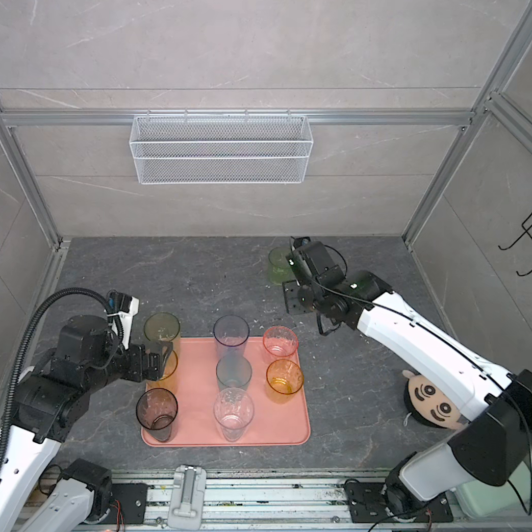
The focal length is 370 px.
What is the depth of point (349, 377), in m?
0.928
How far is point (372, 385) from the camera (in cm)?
91.4
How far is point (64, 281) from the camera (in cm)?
112.7
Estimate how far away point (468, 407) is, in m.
0.446
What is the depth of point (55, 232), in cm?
124.0
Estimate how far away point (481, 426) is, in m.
0.426
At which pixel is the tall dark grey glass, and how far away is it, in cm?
(156, 414), 83.3 cm
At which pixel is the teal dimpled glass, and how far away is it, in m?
(233, 371), 0.884 m
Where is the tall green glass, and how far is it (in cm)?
(166, 326), 88.3 cm
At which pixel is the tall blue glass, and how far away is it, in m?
(231, 331), 0.880 m
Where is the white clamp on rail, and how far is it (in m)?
(185, 512), 0.719 m
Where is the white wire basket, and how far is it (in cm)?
(201, 156), 95.7 cm
